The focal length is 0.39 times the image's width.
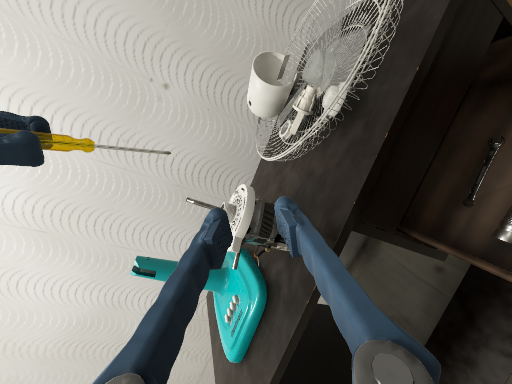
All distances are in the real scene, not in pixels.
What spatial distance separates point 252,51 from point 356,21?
0.364 meters

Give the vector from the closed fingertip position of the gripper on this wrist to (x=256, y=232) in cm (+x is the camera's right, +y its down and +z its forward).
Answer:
(0.3, 4.1, 17.0)

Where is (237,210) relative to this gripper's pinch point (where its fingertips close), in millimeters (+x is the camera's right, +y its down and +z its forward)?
(-28, 7, 180)

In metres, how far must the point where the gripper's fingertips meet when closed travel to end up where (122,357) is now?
0.115

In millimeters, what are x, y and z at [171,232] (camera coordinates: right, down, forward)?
(-331, 159, 844)

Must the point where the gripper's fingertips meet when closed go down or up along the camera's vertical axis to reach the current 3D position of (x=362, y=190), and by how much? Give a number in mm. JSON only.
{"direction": "up", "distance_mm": 25}

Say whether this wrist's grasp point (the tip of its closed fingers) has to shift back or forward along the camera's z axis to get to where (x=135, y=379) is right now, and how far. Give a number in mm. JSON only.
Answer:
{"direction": "back", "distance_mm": 111}

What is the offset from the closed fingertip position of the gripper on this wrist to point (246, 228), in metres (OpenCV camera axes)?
(-0.012, 0.032, 0.150)

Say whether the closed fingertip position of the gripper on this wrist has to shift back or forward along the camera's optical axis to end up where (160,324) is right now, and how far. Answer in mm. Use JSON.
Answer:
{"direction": "back", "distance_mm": 90}

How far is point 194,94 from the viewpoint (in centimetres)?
71.3

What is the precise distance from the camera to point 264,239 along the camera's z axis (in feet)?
1.157

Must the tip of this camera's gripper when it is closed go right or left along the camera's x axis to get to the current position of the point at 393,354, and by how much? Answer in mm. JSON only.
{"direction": "right", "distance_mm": 40}

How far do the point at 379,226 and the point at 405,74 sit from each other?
22.7cm

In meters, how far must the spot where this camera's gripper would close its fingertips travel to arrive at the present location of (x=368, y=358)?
0.123

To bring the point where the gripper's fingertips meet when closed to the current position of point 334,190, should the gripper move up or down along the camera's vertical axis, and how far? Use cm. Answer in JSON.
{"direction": "up", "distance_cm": 2.6}

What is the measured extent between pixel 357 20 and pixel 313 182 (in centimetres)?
32.3

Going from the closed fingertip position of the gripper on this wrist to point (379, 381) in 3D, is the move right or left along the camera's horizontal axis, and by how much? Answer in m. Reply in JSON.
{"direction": "right", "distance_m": 0.033}

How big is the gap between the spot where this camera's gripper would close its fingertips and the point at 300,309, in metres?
0.236

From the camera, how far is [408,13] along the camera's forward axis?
32.5 centimetres

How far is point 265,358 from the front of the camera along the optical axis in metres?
0.373
